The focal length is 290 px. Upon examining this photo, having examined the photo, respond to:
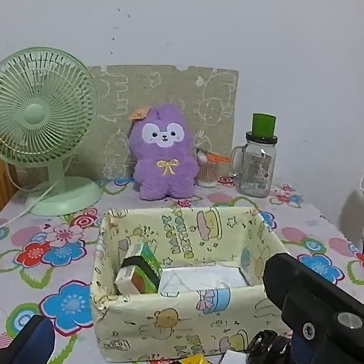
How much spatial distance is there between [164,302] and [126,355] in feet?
0.274

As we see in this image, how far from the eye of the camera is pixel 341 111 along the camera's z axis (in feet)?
2.444

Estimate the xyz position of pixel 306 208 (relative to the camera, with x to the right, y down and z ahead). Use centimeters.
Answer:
(28.2, 5.2, 60.3)

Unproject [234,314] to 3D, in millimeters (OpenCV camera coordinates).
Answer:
(46, 112, 224)

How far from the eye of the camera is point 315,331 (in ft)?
0.206

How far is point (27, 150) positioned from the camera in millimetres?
432

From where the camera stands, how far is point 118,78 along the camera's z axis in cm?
62.8

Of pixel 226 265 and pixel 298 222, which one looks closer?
pixel 226 265

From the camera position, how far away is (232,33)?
629 millimetres

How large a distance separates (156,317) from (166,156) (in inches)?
16.33

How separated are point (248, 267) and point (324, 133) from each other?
58.9 centimetres

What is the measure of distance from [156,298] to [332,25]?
0.834 m

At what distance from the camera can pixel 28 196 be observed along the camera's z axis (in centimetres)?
56.1

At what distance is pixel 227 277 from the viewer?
36.2 centimetres

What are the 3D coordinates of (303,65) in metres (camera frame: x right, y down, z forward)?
(0.324, -0.328, 0.681)

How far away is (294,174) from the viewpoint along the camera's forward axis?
79.4 cm

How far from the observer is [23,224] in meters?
0.484

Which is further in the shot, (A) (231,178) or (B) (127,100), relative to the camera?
(A) (231,178)

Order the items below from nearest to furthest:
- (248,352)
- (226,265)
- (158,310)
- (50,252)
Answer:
(158,310)
(248,352)
(226,265)
(50,252)

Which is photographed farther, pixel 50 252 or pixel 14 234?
pixel 14 234

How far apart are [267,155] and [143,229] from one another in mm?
370

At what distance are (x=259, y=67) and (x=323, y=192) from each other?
0.434 m

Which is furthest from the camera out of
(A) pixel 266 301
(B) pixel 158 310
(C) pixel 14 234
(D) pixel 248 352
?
(C) pixel 14 234
